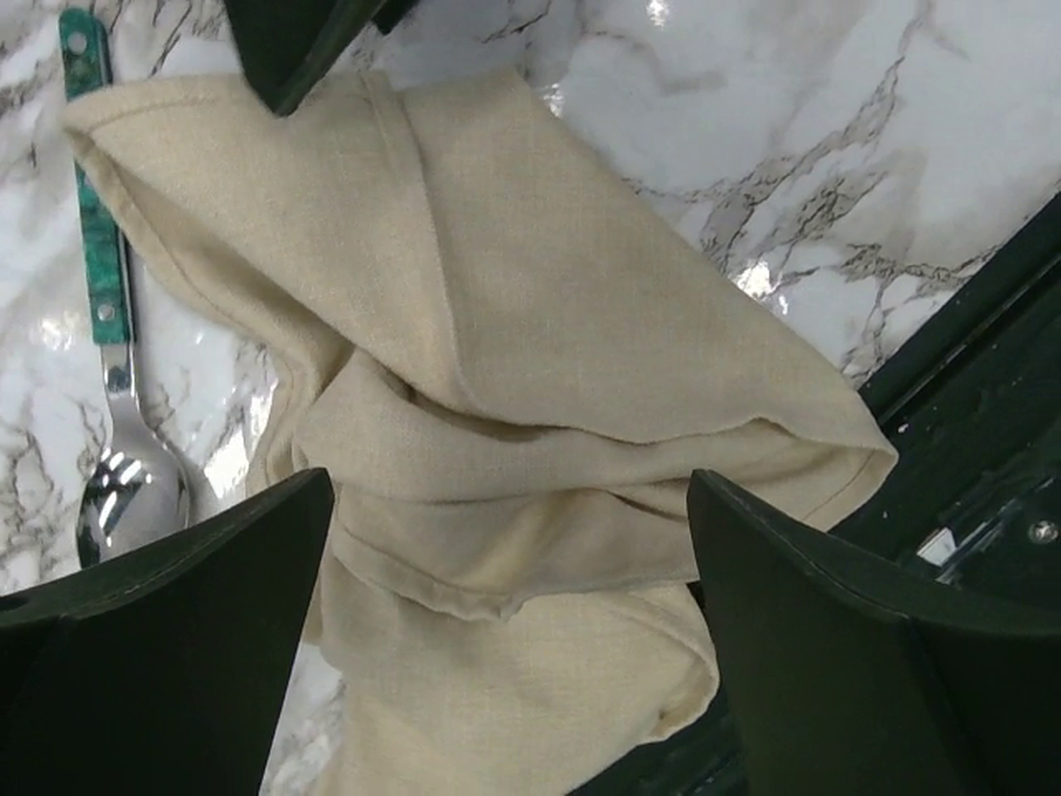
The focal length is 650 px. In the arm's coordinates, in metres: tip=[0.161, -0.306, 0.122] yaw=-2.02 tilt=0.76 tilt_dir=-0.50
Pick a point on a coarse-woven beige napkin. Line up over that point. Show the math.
Coarse-woven beige napkin: pixel (514, 360)
Going straight down, the gripper lands at: (505, 447)
Offset right in the image ≈ 0.004 m
Offset up in the image ≈ 0.026 m
Image right, in the arm's axes = (cos(yaw), sin(yaw)) = (cos(-2.02), sin(-2.02)) = (-0.434, -0.901)
Image up, in the arm's axes = (-sin(yaw), cos(yaw)) = (0.901, -0.434)
Move = offset right × image right + offset up × image up = 0.004 × (-0.434, -0.901) + 0.026 × (0.901, -0.434) = (0.022, -0.015) m
Target = tip + move = (0.161, -0.306) + (0.022, -0.015) = (0.183, -0.321) m
Distance to move = √(0.022² + (-0.015)²) = 0.027 m
Lined up to begin with (within 0.02 m)? 0.027 ≥ 0.02, so no
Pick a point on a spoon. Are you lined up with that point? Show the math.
Spoon: pixel (135, 504)
Going straight down, the gripper lands at: (505, 447)
Offset right in the image ≈ -0.133 m
Offset up in the image ≈ -0.025 m
Image right, in the arm's axes = (cos(yaw), sin(yaw)) = (cos(-2.02), sin(-2.02)) = (-0.434, -0.901)
Image up, in the arm's axes = (-sin(yaw), cos(yaw)) = (0.901, -0.434)
Move = offset right × image right + offset up × image up = -0.133 × (-0.434, -0.901) + (-0.025) × (0.901, -0.434) = (0.035, 0.131) m
Target = tip + move = (0.161, -0.306) + (0.035, 0.131) = (0.196, -0.175) m
Distance to move = √(0.035² + 0.131²) = 0.136 m
Lined up (within 0.02 m)? 0.136 ≥ 0.02, so no
